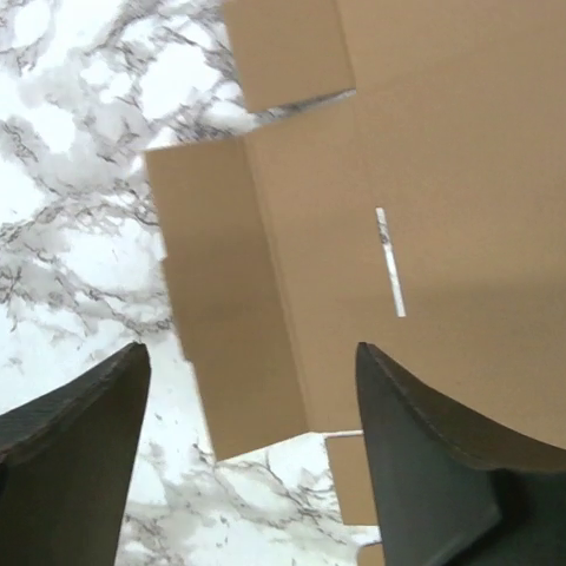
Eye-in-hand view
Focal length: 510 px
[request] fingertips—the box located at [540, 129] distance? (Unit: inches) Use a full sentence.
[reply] Right now, the box located at [540, 129] is 7.2 in from the gripper tips.
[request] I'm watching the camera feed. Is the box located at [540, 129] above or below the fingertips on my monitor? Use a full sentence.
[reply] The box located at [540, 129] appears above the fingertips in the photo.
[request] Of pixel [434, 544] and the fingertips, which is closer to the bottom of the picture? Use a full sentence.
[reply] Pixel [434, 544] is nearer the bottom of the picture than the fingertips.
